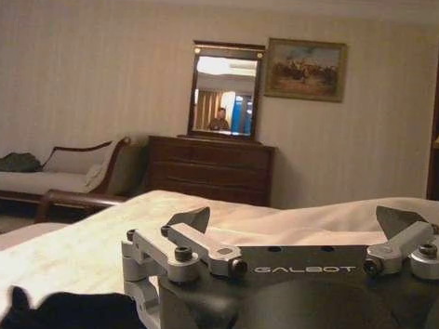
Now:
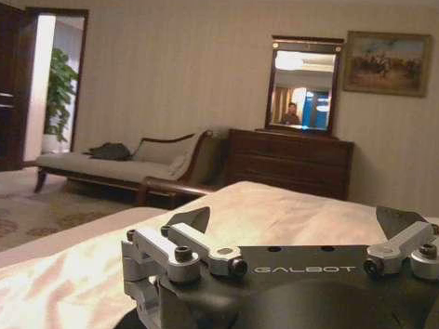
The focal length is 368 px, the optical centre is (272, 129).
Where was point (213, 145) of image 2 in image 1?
[131, 153]
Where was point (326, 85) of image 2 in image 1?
[249, 91]
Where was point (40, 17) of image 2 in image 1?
out of view
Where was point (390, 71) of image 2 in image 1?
[309, 77]
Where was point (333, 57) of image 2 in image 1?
[255, 63]
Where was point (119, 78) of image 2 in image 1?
[26, 82]
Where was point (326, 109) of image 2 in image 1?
[249, 114]
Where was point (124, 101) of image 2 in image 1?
[31, 107]
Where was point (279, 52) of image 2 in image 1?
[201, 57]
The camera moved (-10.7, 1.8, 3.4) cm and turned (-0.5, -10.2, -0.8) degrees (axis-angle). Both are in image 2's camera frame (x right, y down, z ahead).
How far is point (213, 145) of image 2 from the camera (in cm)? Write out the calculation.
Match in image 1: (131, 153)
Lens distortion: small
Without the rotation = (131, 153) rotated by (0.5, 10.2, 0.8) degrees = (202, 147)
Disparity in x = 202 - 213 = -11 px
Pixels from centre = 202 - 272 = -70 px
Depth = (focal length * move right - pixels from centre * move ahead) / disparity = (368 * (-10.7) - (-70) * 3.4) / (-11) = (-3937.6 - (-238)) / (-11) = -3699.6 / (-11) = 336.3 cm
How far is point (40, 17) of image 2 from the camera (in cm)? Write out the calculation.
Match in image 1: out of view, so can't triangulate
Depth by eye ≈ 437.8 cm
